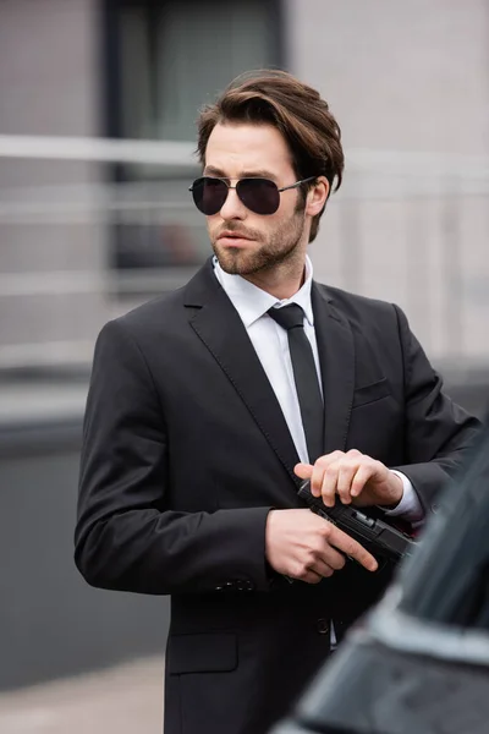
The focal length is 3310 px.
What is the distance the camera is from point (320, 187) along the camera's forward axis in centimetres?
607

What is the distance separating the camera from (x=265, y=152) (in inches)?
228

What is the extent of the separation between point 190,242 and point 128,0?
1660 millimetres

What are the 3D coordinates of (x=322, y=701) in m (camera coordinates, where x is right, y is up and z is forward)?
(0.07, -0.29, 2.91)

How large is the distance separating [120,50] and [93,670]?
7.66m

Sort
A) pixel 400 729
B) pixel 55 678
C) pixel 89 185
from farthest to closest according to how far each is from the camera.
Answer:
pixel 89 185 → pixel 55 678 → pixel 400 729

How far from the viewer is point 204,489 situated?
5.62m

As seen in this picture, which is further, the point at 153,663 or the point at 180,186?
the point at 180,186

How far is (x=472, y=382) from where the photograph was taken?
16.0 m

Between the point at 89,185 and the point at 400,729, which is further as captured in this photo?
the point at 89,185

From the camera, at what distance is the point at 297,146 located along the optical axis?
5.85 metres

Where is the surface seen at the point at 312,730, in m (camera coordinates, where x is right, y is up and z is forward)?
(0.06, -0.32, 2.88)

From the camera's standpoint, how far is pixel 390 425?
233 inches

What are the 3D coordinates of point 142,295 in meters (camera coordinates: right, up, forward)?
(-0.56, 0.39, 18.05)

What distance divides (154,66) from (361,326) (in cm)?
1424

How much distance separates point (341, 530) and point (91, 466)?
47 centimetres

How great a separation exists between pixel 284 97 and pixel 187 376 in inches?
20.6

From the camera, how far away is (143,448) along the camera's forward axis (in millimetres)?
5520

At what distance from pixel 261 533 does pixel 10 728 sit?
588cm

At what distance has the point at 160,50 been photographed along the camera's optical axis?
66.4 feet

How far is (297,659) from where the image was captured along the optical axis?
222 inches

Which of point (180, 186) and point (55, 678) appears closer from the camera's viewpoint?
point (55, 678)

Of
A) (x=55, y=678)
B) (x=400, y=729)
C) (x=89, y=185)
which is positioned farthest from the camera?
(x=89, y=185)
